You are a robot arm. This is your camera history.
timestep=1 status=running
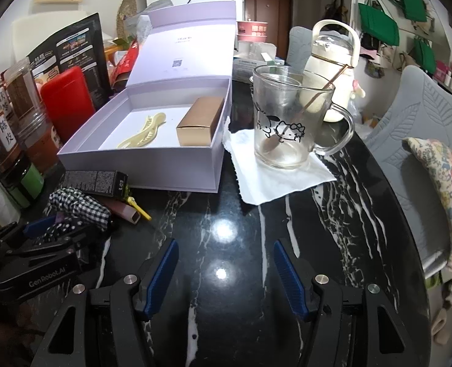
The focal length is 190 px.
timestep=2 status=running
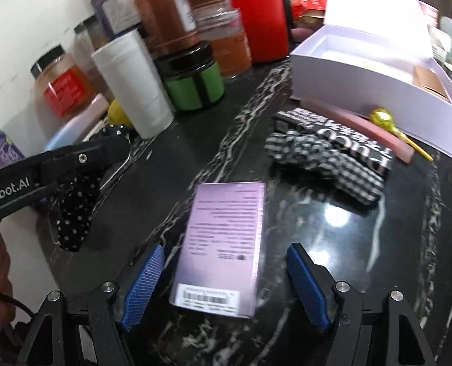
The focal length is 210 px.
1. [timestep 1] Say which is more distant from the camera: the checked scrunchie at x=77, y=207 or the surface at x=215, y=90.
the surface at x=215, y=90
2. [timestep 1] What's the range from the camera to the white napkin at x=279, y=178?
around 211 millimetres
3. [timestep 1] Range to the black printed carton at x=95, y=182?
around 164 millimetres
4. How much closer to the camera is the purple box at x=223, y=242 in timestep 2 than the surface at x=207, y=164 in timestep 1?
52 millimetres
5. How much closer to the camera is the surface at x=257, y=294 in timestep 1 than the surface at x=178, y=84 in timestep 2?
87 millimetres
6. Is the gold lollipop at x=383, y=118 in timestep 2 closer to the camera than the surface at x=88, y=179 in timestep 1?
yes
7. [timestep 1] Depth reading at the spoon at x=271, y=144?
around 196 millimetres
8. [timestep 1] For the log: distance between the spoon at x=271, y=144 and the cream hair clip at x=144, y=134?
around 178 millimetres
